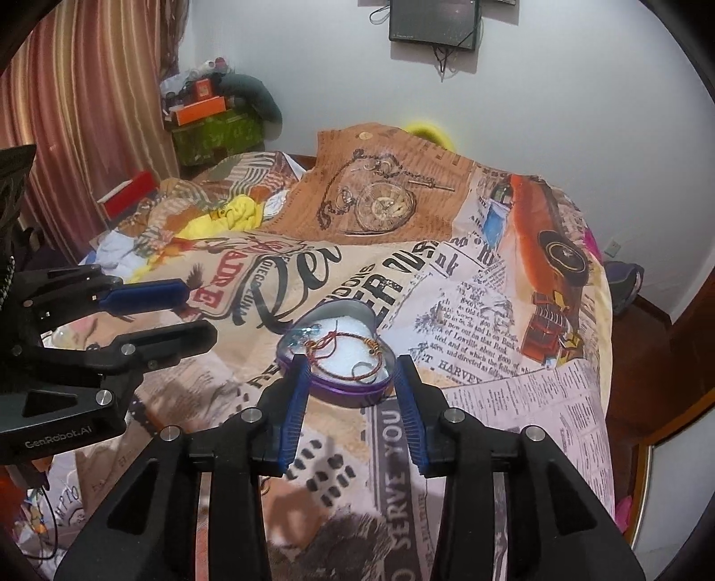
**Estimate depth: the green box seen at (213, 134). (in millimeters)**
Around 1204 millimeters.

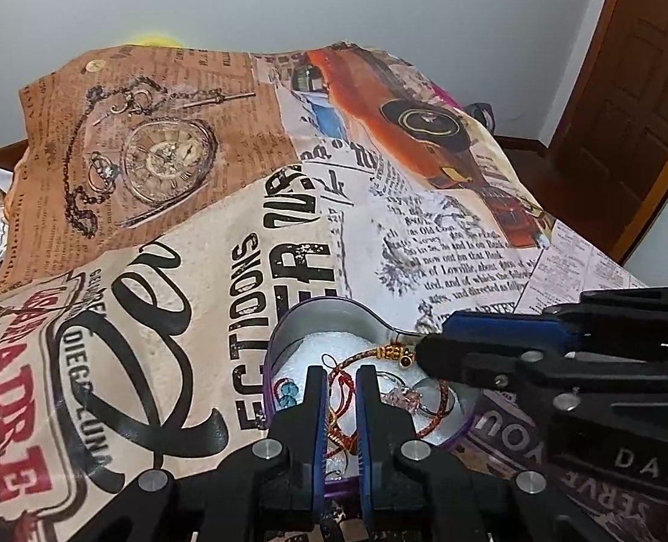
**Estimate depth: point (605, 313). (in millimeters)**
Around 120 millimeters.

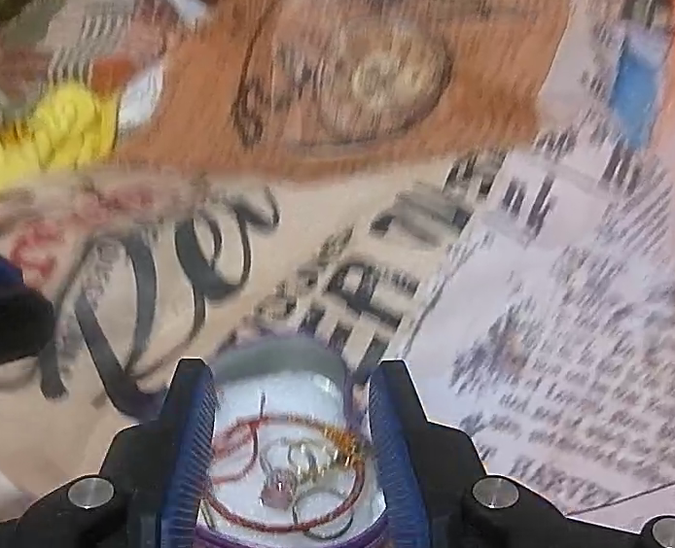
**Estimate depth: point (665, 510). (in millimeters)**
Around 207 millimeters.

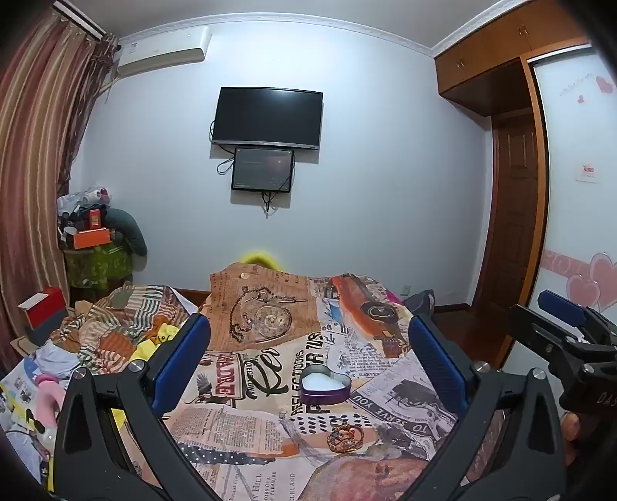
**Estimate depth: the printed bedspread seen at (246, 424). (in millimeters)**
Around 289 millimeters.

